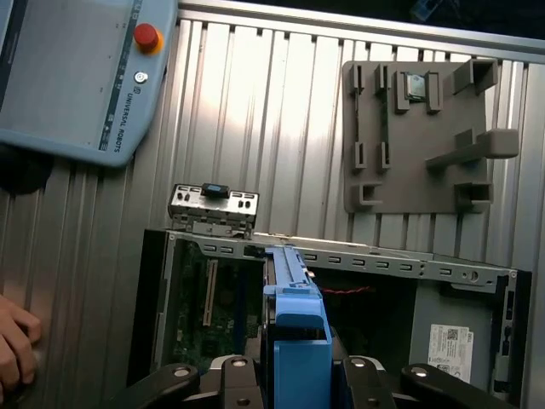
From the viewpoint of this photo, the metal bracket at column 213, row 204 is 34.4cm away.
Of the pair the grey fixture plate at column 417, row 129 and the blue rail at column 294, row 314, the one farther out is the grey fixture plate.
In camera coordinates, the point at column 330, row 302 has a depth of 45.6cm.
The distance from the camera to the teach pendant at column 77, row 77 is 44.6cm.
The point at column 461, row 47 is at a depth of 49.2cm.
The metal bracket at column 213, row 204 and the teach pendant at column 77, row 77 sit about 28.4cm from each other.
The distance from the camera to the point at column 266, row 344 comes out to 12.9cm.
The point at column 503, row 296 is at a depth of 31.1cm.
